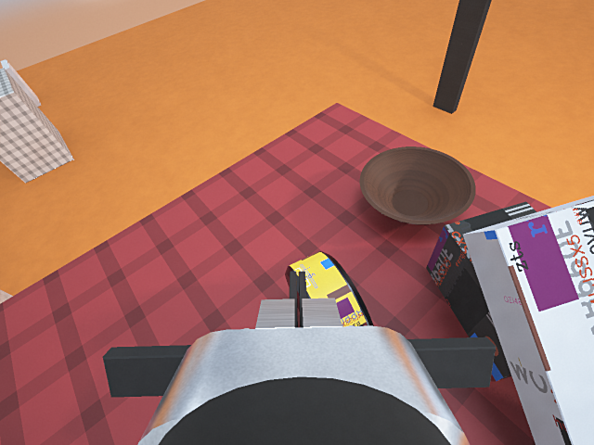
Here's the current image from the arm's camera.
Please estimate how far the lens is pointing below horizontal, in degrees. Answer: 51
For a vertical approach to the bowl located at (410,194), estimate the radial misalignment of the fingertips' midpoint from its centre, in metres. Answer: 0.188
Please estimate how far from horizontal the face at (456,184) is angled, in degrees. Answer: 47
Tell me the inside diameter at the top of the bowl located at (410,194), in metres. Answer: 0.103
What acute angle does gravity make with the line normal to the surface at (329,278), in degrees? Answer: 2
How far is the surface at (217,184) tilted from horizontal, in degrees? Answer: 0
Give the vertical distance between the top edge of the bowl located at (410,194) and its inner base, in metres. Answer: 0.033
